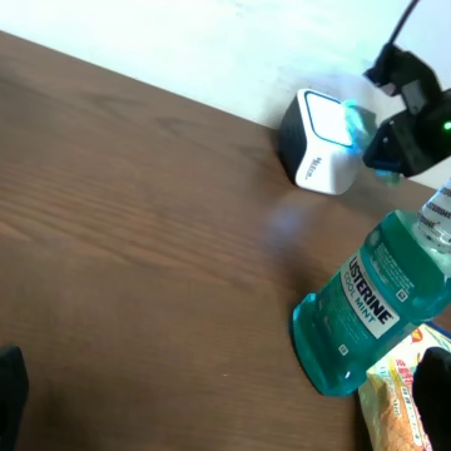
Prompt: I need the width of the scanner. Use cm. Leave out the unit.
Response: 12.8

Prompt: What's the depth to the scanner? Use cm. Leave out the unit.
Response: 49.9

